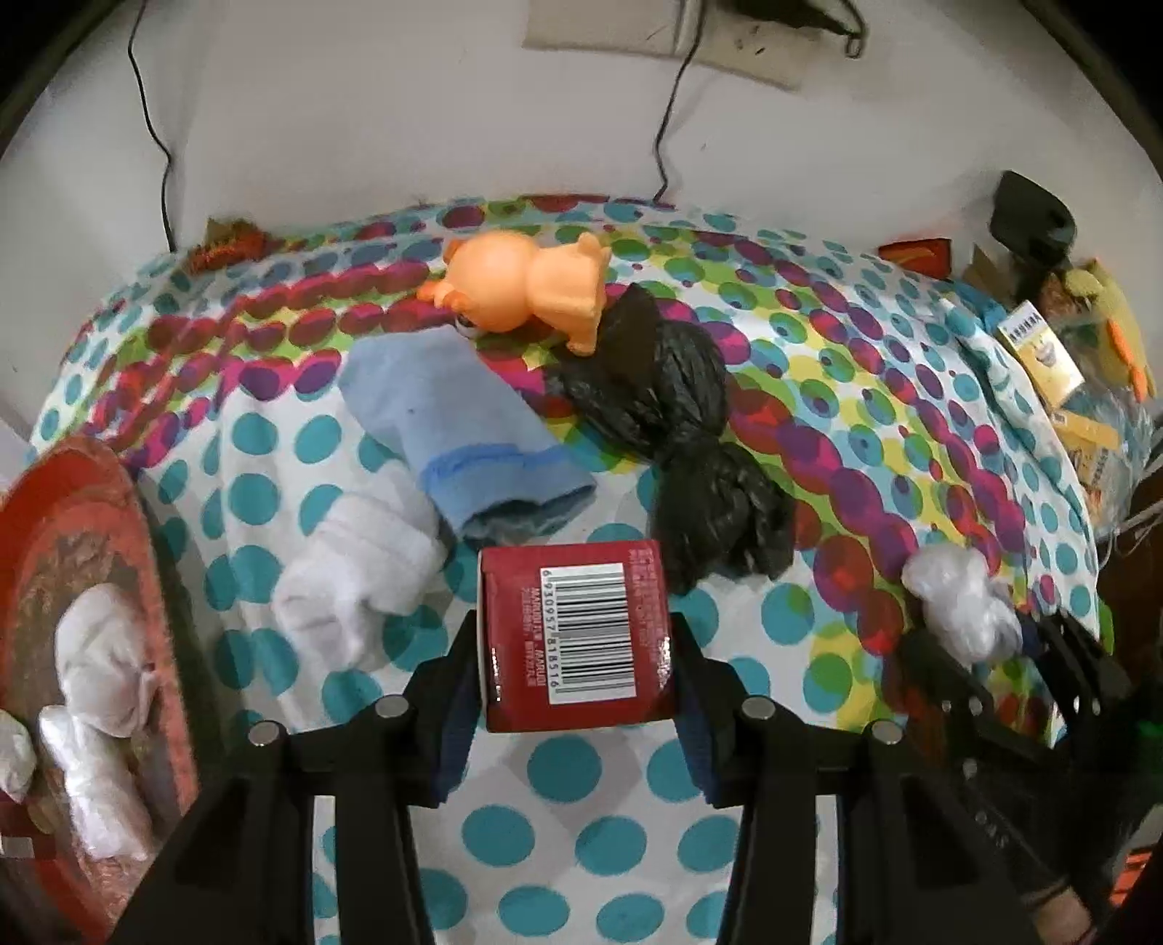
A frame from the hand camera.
true width of the red box	1.7 inches
spatial distance the polka-dot cloth seen at <902, 431> to the red box seen at <571, 621>	8.6 inches
farther object (the polka-dot cloth | the red box)	the polka-dot cloth
